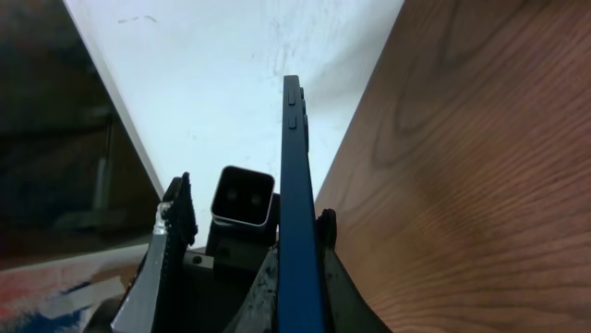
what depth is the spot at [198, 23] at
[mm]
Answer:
316 mm
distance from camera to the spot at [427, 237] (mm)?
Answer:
383 mm
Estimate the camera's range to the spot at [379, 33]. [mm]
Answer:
386 mm
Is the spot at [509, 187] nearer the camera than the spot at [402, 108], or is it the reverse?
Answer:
the spot at [509, 187]
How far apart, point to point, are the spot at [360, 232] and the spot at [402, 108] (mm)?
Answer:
265 mm
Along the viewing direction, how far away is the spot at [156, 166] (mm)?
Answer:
504 mm
